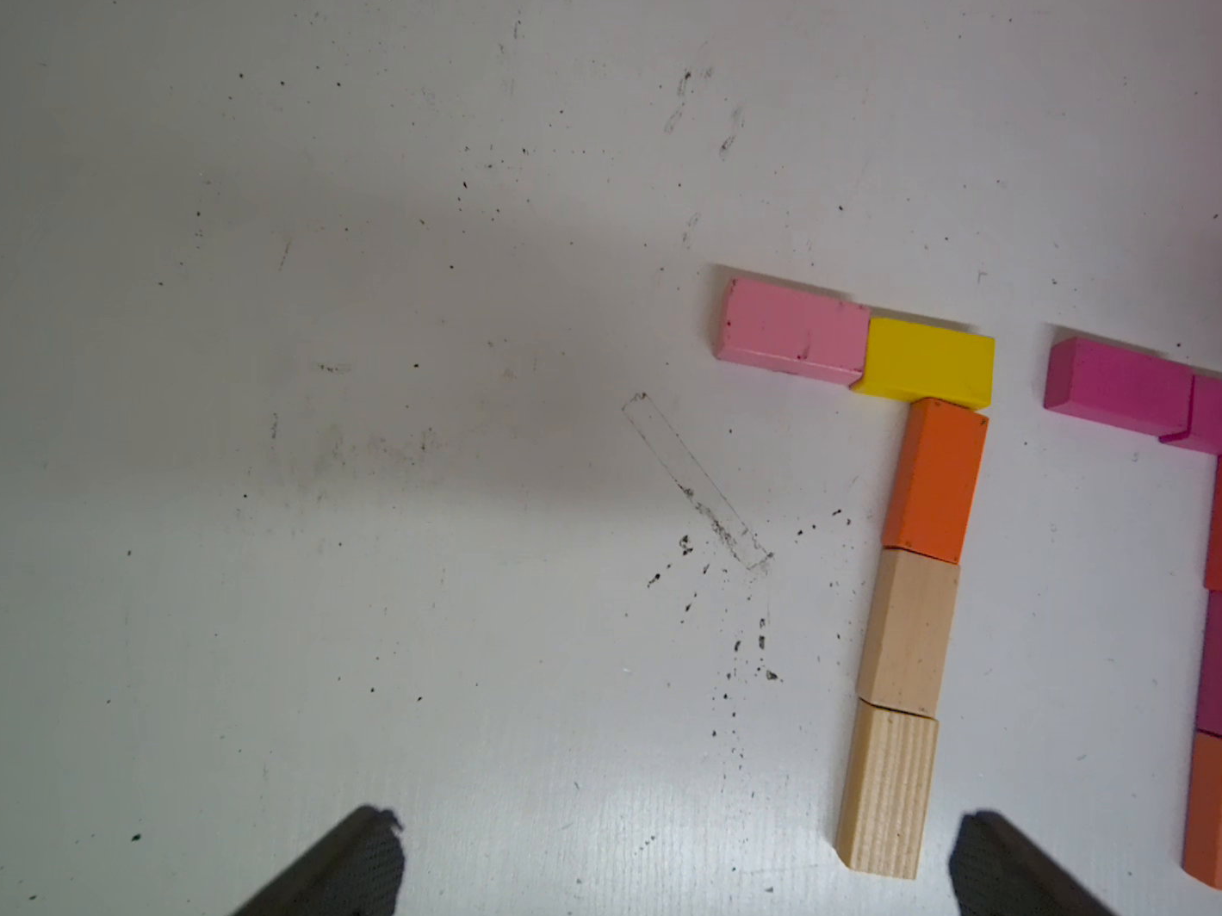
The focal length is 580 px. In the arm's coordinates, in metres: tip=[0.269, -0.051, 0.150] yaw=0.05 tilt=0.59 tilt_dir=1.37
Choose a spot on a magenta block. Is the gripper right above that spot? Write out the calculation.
Magenta block: at (1116, 386)
Spot straight below the gripper: (623, 680)
Error right in the picture: about 0.212 m
Error up in the picture: about 0.116 m
Picture right, in the arm's axes = (cos(yaw), sin(yaw)) = (cos(0.05), sin(0.05)) = (0.999, 0.050)
Picture up, in the arm's axes = (-sin(yaw), cos(yaw)) = (-0.050, 0.999)
Move = error right * picture right + error up * picture up = 0.212 * (0.999, 0.050) + 0.116 * (-0.050, 0.999) = (0.206, 0.126) m
New position = tip + move = (0.269, -0.051) + (0.206, 0.126) = (0.475, 0.075) m
Length of the move = sqrt(0.206^2 + 0.126^2) = 0.241 m
Lined up (within 0.02 m)? 0.241 >= 0.02, so no
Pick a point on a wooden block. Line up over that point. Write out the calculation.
Wooden block: at (892, 748)
Spot straight below the gripper: (623, 680)
Error right in the picture: about 0.107 m
Error up in the picture: about -0.025 m
Picture right, in the arm's axes = (cos(yaw), sin(yaw)) = (cos(0.05), sin(0.05)) = (0.999, 0.050)
Picture up, in the arm's axes = (-sin(yaw), cos(yaw)) = (-0.050, 0.999)
Move = error right * picture right + error up * picture up = 0.107 * (0.999, 0.050) + (-0.025) * (-0.050, 0.999) = (0.108, -0.020) m
New position = tip + move = (0.269, -0.051) + (0.108, -0.020) = (0.377, -0.071) m
Length of the move = sqrt(0.108^2 + (-0.020)^2) = 0.110 m
Lined up before moving (within 0.02 m)? 0.110 >= 0.02, so no
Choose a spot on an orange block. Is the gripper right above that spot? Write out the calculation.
Orange block: at (938, 468)
Spot straight below the gripper: (623, 680)
Error right in the picture: about 0.128 m
Error up in the picture: about 0.081 m
Picture right, in the arm's axes = (cos(yaw), sin(yaw)) = (cos(0.05), sin(0.05)) = (0.999, 0.050)
Picture up, in the arm's axes = (-sin(yaw), cos(yaw)) = (-0.050, 0.999)
Move = error right * picture right + error up * picture up = 0.128 * (0.999, 0.050) + 0.081 * (-0.050, 0.999) = (0.124, 0.087) m
New position = tip + move = (0.269, -0.051) + (0.124, 0.087) = (0.393, 0.036) m
Length of the move = sqrt(0.124^2 + 0.087^2) = 0.151 m
Lined up (within 0.02 m)? 0.151 >= 0.02, so no
